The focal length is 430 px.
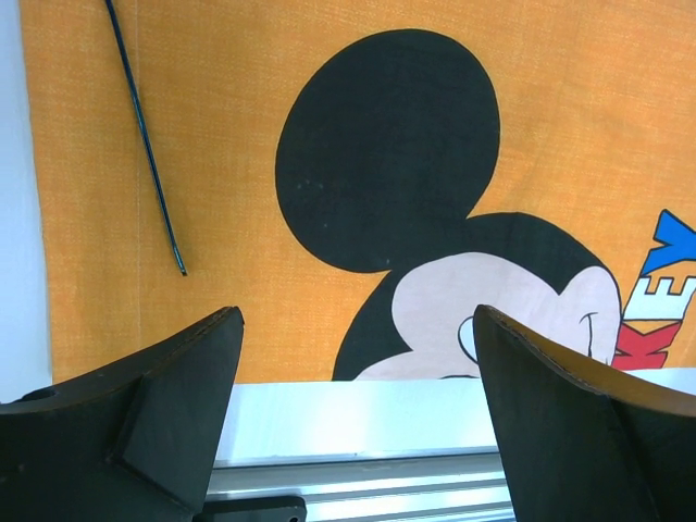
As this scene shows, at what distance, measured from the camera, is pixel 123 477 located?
0.248 ft

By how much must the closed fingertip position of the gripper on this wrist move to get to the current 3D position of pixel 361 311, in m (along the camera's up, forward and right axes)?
(-0.014, 0.138, 0.005)

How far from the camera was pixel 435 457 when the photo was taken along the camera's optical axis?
365mm

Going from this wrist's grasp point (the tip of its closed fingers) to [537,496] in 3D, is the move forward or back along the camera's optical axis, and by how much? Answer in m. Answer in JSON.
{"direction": "back", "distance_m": 0.053}

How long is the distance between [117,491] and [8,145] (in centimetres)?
20.2

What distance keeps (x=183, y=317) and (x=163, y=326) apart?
1.3 cm

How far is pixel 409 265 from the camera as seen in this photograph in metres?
0.285

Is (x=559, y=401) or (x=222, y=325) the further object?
(x=222, y=325)

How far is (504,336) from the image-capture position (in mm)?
117

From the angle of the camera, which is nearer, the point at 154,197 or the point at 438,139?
the point at 154,197

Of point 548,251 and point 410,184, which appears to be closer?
point 410,184

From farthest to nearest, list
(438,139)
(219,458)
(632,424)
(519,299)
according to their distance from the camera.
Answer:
(519,299)
(219,458)
(438,139)
(632,424)

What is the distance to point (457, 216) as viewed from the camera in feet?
0.923

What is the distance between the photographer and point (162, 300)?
0.247m

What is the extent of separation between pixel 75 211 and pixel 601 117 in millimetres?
327

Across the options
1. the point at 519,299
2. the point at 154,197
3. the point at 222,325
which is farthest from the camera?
the point at 519,299

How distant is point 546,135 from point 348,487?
1.004ft

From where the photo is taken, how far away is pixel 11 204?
210mm

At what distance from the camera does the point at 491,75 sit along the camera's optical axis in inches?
9.93

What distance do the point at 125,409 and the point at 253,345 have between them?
20.1 cm

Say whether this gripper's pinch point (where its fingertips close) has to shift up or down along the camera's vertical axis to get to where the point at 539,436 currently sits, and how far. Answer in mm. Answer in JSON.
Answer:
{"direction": "down", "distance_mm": 20}

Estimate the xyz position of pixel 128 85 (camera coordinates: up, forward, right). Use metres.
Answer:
(0.086, 0.204, -0.109)

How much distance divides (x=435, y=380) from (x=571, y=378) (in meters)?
0.257

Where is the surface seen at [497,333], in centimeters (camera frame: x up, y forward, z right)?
(-2.1, 12.2, 4.2)

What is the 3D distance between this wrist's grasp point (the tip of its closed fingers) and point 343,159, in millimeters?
126

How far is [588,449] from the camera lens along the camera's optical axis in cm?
7.5

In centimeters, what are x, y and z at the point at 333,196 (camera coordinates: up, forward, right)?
(3.9, 25.4, -1.2)
